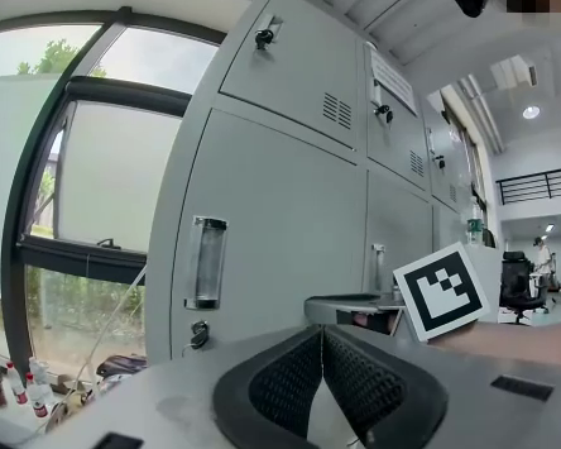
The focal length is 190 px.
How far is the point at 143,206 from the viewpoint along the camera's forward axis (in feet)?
2.781

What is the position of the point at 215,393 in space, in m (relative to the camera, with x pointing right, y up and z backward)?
(-0.021, -0.049, -0.045)

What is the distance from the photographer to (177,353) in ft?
0.625

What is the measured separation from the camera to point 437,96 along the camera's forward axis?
70.12 inches

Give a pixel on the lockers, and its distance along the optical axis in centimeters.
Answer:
[277, 227], 25.8 centimeters

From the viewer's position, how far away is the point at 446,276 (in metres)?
0.112

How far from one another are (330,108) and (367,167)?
5.34 inches

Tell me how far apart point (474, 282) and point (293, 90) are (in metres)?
0.365

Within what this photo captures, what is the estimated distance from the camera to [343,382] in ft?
0.233

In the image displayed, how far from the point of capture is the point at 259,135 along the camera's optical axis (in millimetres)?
262

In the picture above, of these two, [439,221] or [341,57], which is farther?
[439,221]

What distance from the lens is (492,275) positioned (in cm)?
53.5

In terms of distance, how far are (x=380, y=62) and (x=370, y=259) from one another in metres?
0.594

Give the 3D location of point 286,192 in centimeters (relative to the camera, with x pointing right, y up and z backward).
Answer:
(0.8, 4.5, -26.9)

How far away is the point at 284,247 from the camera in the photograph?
0.259 metres

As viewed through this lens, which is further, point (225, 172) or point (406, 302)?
point (225, 172)

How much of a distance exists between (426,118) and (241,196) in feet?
2.348

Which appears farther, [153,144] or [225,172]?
[153,144]
